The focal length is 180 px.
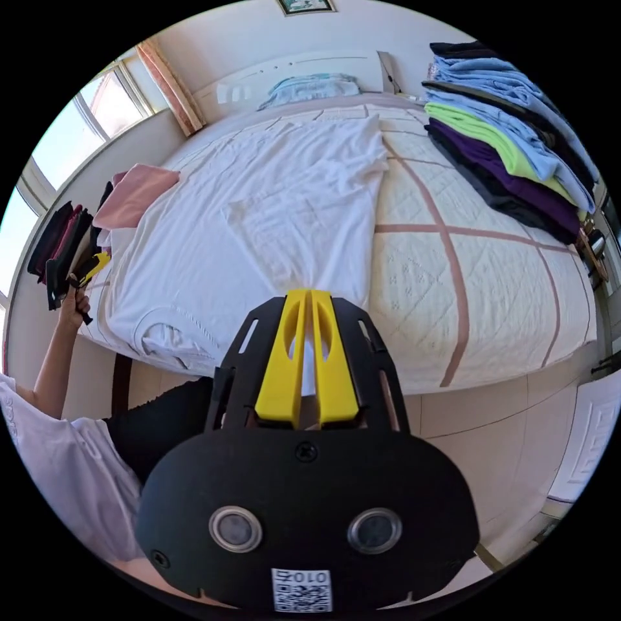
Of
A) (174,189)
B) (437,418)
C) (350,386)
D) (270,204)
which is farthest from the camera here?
(437,418)

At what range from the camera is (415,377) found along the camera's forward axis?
16.1 cm

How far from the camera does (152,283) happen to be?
21.7 centimetres

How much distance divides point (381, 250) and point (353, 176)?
0.341 feet

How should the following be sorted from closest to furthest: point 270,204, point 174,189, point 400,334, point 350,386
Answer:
point 350,386 → point 400,334 → point 270,204 → point 174,189

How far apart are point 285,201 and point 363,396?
227 mm

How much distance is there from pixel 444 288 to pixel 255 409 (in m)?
0.17

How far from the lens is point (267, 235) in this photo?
0.18 m

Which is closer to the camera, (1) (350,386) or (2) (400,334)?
(1) (350,386)

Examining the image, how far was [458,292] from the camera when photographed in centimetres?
13.5

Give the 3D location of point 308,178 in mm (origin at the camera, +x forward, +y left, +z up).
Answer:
(208, 3, 190)

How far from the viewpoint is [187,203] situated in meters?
0.28

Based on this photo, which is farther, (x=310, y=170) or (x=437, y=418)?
(x=437, y=418)

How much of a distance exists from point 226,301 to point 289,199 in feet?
0.48

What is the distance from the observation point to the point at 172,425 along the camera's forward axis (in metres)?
0.20

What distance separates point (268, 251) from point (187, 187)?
0.40 metres

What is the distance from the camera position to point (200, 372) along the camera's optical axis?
9.59 inches

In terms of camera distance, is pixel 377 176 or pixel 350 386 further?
pixel 377 176

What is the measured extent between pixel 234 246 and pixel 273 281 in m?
0.08

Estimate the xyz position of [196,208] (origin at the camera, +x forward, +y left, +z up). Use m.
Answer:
(0.255, 0.207, 0.197)

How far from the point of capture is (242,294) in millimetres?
175

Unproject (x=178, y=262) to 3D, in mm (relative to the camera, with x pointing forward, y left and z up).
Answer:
(213, 188, 78)

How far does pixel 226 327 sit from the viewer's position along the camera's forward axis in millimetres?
176
